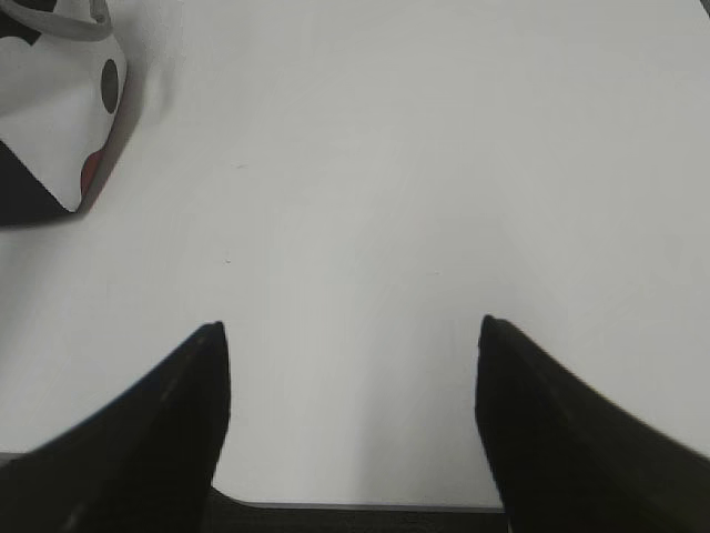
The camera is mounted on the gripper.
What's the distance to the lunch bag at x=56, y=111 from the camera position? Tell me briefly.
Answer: The lunch bag at x=56, y=111 lies at roughly 42.7 centimetres from the camera.
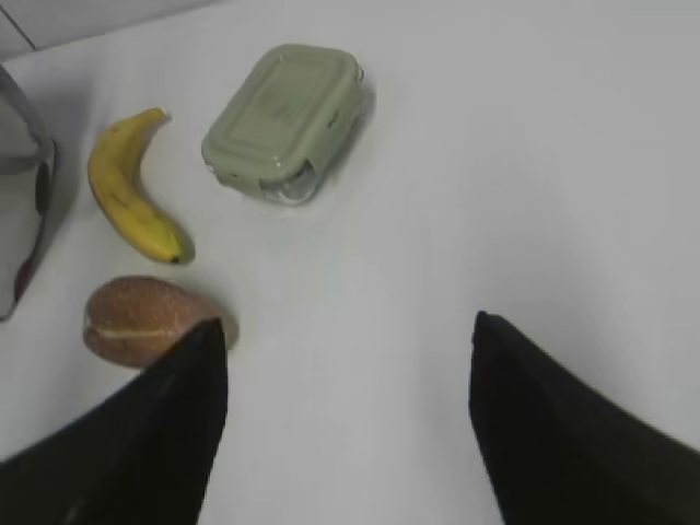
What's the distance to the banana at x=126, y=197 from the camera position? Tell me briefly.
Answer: The banana at x=126, y=197 lies at roughly 47.2 centimetres from the camera.
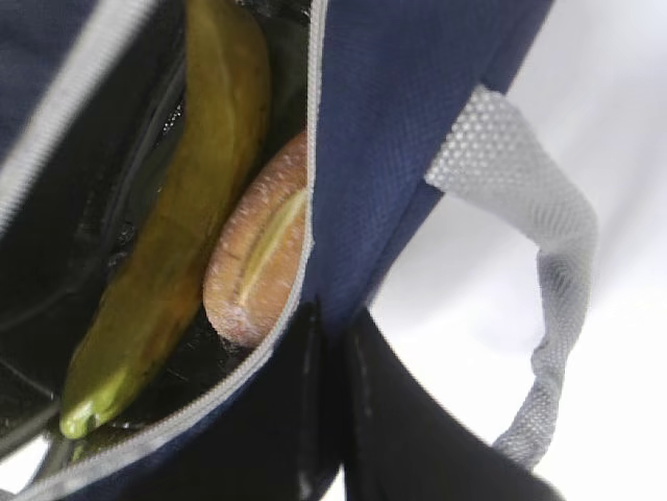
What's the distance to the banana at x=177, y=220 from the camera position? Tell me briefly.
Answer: The banana at x=177, y=220 lies at roughly 20.0 centimetres from the camera.
